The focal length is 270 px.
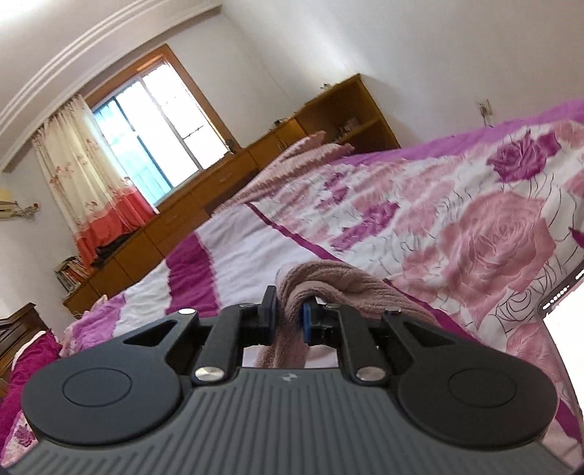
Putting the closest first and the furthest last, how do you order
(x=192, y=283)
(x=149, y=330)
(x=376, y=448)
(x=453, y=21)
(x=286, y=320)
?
(x=376, y=448)
(x=149, y=330)
(x=286, y=320)
(x=192, y=283)
(x=453, y=21)

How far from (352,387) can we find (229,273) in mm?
601

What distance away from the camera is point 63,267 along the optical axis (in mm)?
2027

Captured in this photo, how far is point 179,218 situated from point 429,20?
2.282 m

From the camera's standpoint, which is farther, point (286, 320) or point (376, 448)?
point (286, 320)

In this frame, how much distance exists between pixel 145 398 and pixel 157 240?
2.370 metres

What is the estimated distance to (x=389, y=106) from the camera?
65.50 inches

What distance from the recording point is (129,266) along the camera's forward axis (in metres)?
2.057

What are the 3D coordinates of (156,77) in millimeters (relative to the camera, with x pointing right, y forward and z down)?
(-1491, 2401, -1661)

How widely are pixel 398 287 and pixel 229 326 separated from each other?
224mm

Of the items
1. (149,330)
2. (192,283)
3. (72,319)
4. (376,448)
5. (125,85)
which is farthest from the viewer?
(125,85)

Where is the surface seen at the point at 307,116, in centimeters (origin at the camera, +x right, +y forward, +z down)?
(12.8, 202.7, -88.3)

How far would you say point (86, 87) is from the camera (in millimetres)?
1999

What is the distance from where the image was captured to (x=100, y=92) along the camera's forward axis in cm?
216.0

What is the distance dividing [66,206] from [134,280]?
43.55 inches

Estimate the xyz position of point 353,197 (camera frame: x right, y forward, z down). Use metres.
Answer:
(0.119, 0.507, -0.059)

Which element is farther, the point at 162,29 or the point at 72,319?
the point at 162,29

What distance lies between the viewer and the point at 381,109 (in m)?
1.742

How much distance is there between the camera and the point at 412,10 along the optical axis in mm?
955

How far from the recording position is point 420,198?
1.043 ft

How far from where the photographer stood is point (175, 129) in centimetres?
256.5

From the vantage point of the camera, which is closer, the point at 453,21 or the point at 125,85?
the point at 453,21

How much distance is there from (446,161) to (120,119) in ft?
10.093
